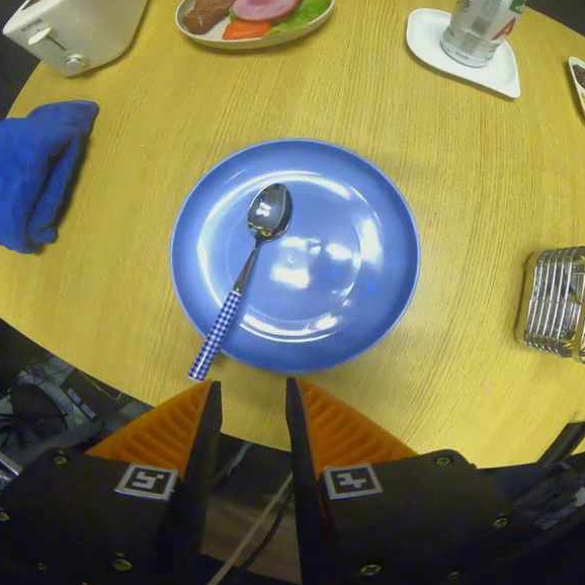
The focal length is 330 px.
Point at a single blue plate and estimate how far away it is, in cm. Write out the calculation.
Pixel: (360, 252)
Edge pixels: (170, 257), (419, 257)
Size in pixels = 419 − 170 = 249 px
Real size ≈ 20.6 cm
Depth = focal length × real size ÷ size in pixels = 330 × 20.6 ÷ 249 = 27.3 cm
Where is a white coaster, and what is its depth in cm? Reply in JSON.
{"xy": [428, 39], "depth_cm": 27.1}
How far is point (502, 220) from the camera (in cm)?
25.1
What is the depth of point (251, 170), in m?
0.284
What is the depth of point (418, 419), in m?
0.246
